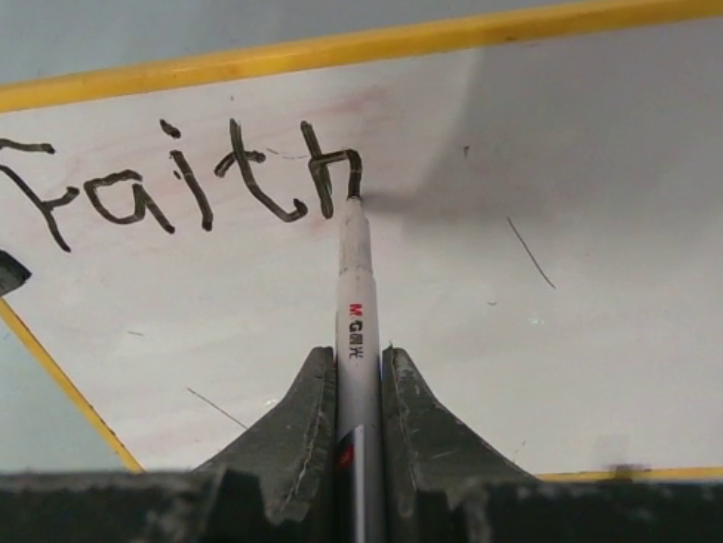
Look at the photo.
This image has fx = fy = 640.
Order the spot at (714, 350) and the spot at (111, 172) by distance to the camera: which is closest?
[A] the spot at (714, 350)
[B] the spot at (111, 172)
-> [B] the spot at (111, 172)
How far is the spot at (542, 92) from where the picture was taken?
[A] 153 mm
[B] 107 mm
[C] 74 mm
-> [A] 153 mm
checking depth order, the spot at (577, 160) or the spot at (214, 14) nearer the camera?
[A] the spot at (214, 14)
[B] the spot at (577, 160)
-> [B] the spot at (577, 160)
